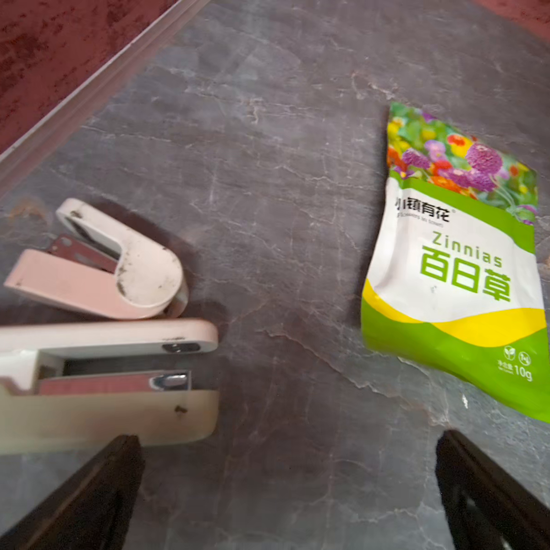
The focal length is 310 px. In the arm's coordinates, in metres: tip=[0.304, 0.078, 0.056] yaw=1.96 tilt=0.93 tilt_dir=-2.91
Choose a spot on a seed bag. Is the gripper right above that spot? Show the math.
Seed bag: at (451, 294)
Spot straight below the gripper: (267, 442)
Error right in the image ~ 0.102 m
Error up in the image ~ 0.069 m
Image right, in the arm's axes = (cos(yaw), sin(yaw)) = (cos(1.96), sin(1.96)) = (-0.379, 0.925)
Image up, in the arm's axes = (-sin(yaw), cos(yaw)) = (-0.925, -0.379)
Move = error right * image right + error up * image up = 0.102 * (-0.379, 0.925) + 0.069 * (-0.925, -0.379) = (-0.102, 0.068) m
New position = tip + move = (0.304, 0.078) + (-0.102, 0.068) = (0.202, 0.146) m
Distance to move = sqrt((-0.102)**2 + 0.068**2) = 0.123 m
Lined up (within 0.02 m)? 0.123 >= 0.02, so no
